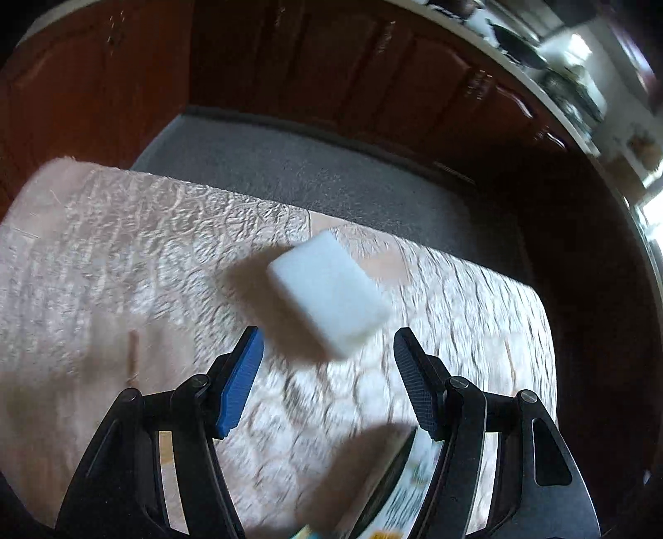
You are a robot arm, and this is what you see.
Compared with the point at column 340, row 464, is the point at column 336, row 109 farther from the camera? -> yes
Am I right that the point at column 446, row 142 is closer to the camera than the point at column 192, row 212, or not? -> no
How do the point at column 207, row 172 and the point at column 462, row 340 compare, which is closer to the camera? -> the point at column 462, row 340
